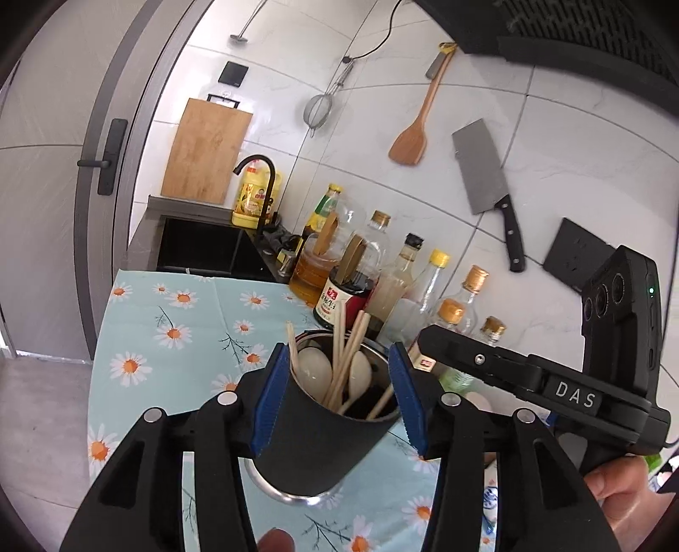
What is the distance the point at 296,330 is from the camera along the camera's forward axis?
1.626 feet

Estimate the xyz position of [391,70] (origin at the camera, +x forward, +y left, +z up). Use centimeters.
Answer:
(57.2, -14.7, 62.9)

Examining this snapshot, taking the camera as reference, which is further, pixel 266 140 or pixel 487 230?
pixel 266 140

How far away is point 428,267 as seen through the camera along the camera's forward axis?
42.1 centimetres

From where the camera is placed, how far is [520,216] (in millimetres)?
341

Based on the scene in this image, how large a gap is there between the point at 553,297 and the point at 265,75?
41.40 inches

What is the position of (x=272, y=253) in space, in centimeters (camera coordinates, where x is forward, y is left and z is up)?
(79.7, 21.5, 9.7)

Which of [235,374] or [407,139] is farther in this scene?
[407,139]

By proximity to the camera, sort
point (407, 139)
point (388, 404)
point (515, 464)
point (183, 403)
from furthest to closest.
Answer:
1. point (407, 139)
2. point (183, 403)
3. point (388, 404)
4. point (515, 464)

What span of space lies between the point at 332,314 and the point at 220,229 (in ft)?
1.958

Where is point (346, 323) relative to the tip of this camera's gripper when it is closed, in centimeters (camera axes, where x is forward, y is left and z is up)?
(40.3, -1.0, -4.5)

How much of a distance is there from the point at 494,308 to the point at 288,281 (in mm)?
485

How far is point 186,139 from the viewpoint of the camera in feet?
2.211

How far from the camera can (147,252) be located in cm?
49.8

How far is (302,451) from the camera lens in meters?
0.168

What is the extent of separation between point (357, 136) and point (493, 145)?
0.428m

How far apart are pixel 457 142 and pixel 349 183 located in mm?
335

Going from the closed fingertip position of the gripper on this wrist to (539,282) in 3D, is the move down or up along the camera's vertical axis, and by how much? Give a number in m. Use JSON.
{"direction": "up", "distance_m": 0.037}

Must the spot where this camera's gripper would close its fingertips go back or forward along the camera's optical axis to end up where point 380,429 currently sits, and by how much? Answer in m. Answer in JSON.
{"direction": "forward", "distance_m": 0.031}

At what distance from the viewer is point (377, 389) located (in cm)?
22.5

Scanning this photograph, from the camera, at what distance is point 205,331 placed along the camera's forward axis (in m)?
0.382

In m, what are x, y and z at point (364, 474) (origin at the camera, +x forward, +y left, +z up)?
(0.264, -0.028, -0.236)

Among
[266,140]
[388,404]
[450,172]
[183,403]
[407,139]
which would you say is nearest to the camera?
[388,404]

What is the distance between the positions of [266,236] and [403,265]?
0.586m

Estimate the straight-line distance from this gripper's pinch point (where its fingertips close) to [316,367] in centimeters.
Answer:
10.0

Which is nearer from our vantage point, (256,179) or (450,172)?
(450,172)

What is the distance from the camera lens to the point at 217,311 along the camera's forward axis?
441mm
